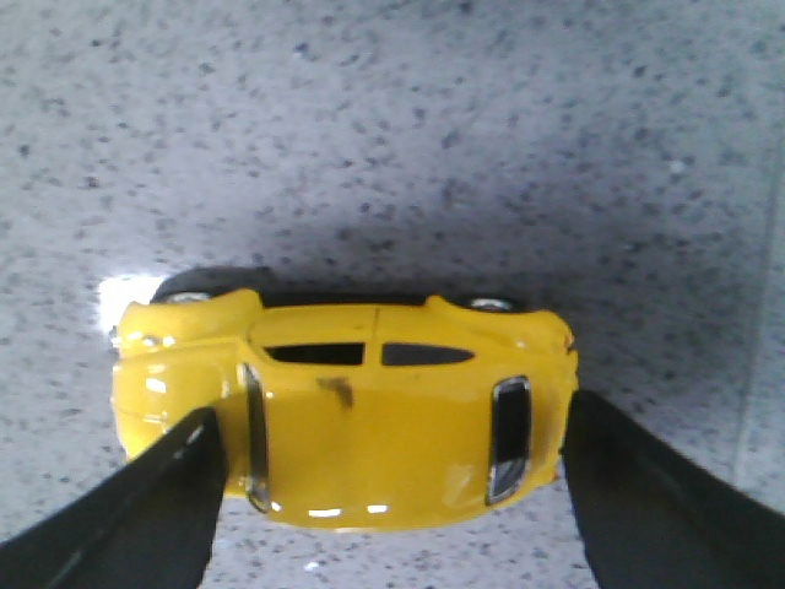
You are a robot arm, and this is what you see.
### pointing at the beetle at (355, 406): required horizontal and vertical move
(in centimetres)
Shift 0.9 centimeters left and 1.1 centimeters up.

